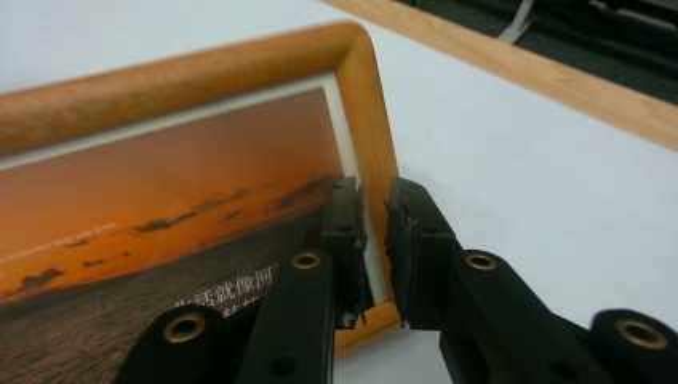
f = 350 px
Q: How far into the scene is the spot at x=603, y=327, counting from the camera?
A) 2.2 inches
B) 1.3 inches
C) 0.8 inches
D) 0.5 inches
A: A) 2.2 inches
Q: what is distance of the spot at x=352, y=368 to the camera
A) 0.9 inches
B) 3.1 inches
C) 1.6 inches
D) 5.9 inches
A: D) 5.9 inches
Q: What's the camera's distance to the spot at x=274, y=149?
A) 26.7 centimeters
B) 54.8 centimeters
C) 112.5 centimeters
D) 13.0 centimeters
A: D) 13.0 centimeters
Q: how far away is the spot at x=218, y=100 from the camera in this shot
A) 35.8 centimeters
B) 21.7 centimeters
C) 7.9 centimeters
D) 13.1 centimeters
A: D) 13.1 centimeters
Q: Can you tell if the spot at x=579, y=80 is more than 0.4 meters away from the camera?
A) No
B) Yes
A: A) No
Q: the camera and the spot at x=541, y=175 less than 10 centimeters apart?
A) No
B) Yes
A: A) No
